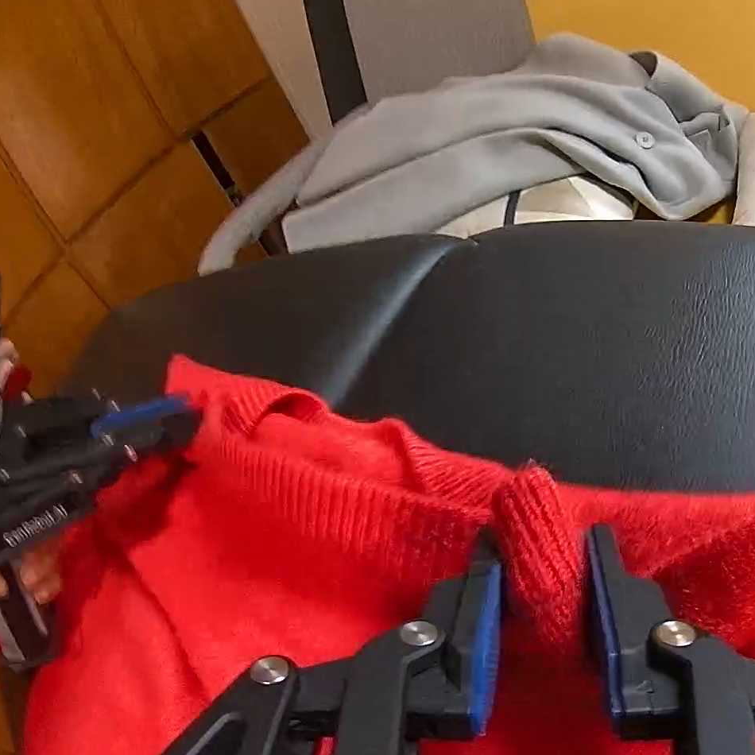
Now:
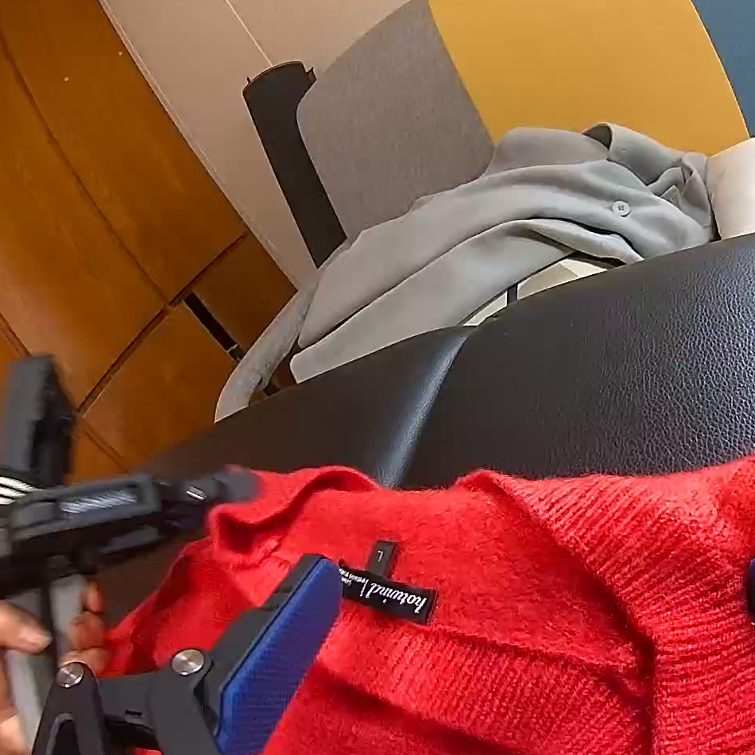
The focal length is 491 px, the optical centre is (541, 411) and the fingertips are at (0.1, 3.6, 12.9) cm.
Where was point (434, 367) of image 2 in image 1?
[408, 275]
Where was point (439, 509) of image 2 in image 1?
[353, 450]
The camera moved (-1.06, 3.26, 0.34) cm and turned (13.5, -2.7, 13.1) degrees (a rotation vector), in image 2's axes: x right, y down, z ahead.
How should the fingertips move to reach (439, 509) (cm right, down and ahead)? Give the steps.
In image 1: (353, 450)
Lens distortion: small
Corrected for the turn = (353, 450) rotated by (-13.5, 2.7, -13.1) degrees = (397, 610)
Shift in y = 610 − 509 = 101 px
Pixels from centre = 610 − 411 = 199 px
Depth = (focal length × move down − pixels from centre × move ahead) ÷ shift = (491 × 3.26 − 199 × 0.34) ÷ 101 = (1600.66 − 67.66) ÷ 101 = 1533 ÷ 101 = 15.2 cm
Right of the camera = (x − centre x) × depth ÷ focal length = (439 − 541) × 15.2 ÷ 491 = -3.2 cm
Down from the camera = (y − centre y) × depth ÷ focal length = (509 − 411) × 15.2 ÷ 491 = 3.0 cm
From the fingertips = (right, down, depth) − fingertips = (-3.2, 3.0, 15.2) − (0.1, 3.6, 12.9) = (-3.3, -0.6, 2.3) cm
Between the fingers? no
